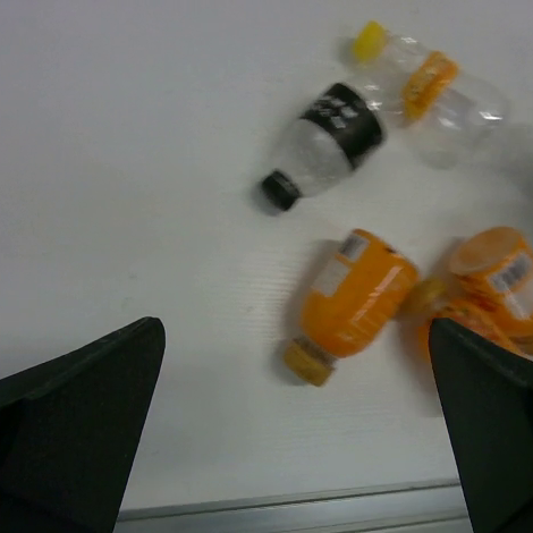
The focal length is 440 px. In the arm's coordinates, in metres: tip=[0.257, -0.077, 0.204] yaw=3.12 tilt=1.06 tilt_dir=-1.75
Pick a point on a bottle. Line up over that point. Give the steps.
Bottle: at (361, 288)
Where the gripper would land: (238, 339)
Gap right in the picture ≈ 0.080 m
Gap up in the picture ≈ 0.035 m
Picture right, in the arm's axes = (cos(yaw), sin(yaw)) = (cos(3.12), sin(3.12)) = (-1.000, 0.022)
Picture up, in the arm's axes = (-sin(yaw), cos(yaw)) = (-0.022, -1.000)
Move = gap right × picture right + gap up × picture up = 0.080 × (-1.000, 0.022) + 0.035 × (-0.022, -1.000) = (-0.081, -0.033) m
Target = tip + move = (0.257, -0.077) + (-0.081, -0.033) = (0.176, -0.110) m
Length of the move = √((-0.081)² + (-0.033)²) = 0.087 m
Lined up before the move (within 0.02 m)? 0.087 ≥ 0.02, so no
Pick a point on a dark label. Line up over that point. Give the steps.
Dark label: at (340, 112)
Where the gripper would land: (238, 339)
Gap right in the picture ≈ 0.068 m
Gap up in the picture ≈ 0.168 m
Picture right, in the arm's axes = (cos(yaw), sin(yaw)) = (cos(3.12), sin(3.12)) = (-1.000, 0.022)
Picture up, in the arm's axes = (-sin(yaw), cos(yaw)) = (-0.022, -1.000)
Move = gap right × picture right + gap up × picture up = 0.068 × (-1.000, 0.022) + 0.168 × (-0.022, -1.000) = (-0.072, -0.167) m
Target = tip + move = (0.257, -0.077) + (-0.072, -0.167) = (0.185, -0.244) m
Length of the move = √((-0.072)² + (-0.167)²) = 0.182 m
Lined up before the move (within 0.02 m)? 0.182 ≥ 0.02, so no
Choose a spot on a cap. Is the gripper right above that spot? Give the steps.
Cap: at (371, 40)
Where the gripper would land: (238, 339)
Gap right in the picture ≈ 0.106 m
Gap up in the picture ≈ 0.254 m
Picture right, in the arm's axes = (cos(yaw), sin(yaw)) = (cos(3.12), sin(3.12)) = (-1.000, 0.022)
Picture up, in the arm's axes = (-sin(yaw), cos(yaw)) = (-0.022, -1.000)
Move = gap right × picture right + gap up × picture up = 0.106 × (-1.000, 0.022) + 0.254 × (-0.022, -1.000) = (-0.112, -0.252) m
Target = tip + move = (0.257, -0.077) + (-0.112, -0.252) = (0.145, -0.329) m
Length of the move = √((-0.112)² + (-0.252)²) = 0.276 m
Lined up (within 0.02 m)? 0.276 ≥ 0.02, so no
